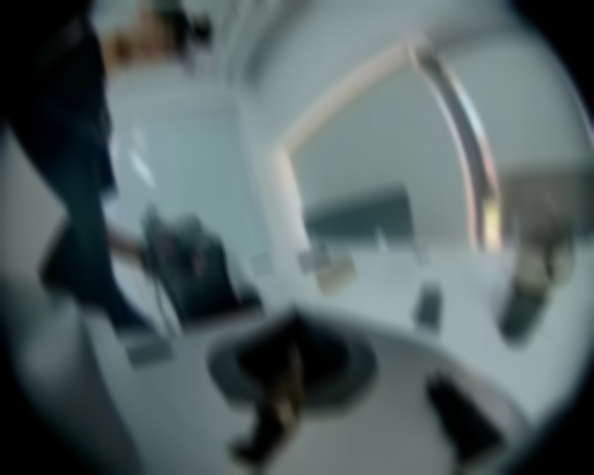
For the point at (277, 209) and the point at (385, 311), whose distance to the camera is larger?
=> My answer is the point at (277, 209).
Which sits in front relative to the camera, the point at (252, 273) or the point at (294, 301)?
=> Should be the point at (294, 301).
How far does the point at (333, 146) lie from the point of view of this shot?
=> About 888 mm from the camera.
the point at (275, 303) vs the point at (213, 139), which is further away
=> Looks like the point at (213, 139).
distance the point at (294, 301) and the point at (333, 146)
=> Around 1009 mm, point to point.
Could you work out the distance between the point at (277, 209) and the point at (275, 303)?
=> I get 1036 mm.
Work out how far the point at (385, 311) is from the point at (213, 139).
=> Looks like 1666 mm.
